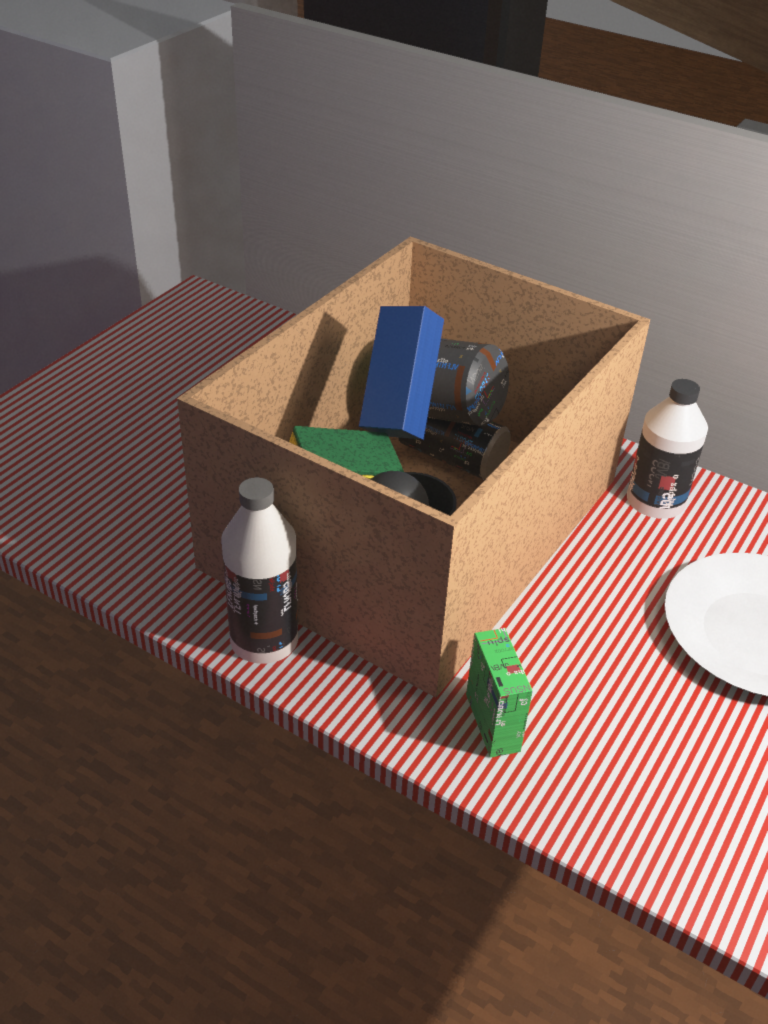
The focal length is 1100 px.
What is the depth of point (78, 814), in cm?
194.3
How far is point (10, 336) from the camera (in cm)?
215.0
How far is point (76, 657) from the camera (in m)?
2.214
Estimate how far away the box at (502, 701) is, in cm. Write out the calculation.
True span: about 11.3 cm
Edge pixels: (477, 633), (520, 749)
Span in pixels = sqrt((520 - 477)^2 + (749 - 633)^2) = 124 px
Depth = focal length * true span / span in pixels = 1100 * 11.3 / 124 = 100.2 cm
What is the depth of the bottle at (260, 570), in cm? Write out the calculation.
True span: about 6.6 cm
Edge pixels: (224, 572), (296, 569)
Span in pixels = sqrt((296 - 224)^2 + (572 - 569)^2) = 72 px
Depth = focal length * true span / span in pixels = 1100 * 6.6 / 72 = 100.8 cm
